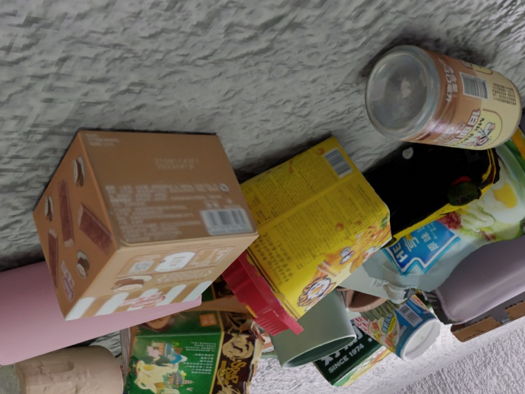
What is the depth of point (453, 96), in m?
0.432
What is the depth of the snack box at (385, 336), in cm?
101.6
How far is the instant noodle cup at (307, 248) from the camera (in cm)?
51.7
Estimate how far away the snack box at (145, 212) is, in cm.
42.2
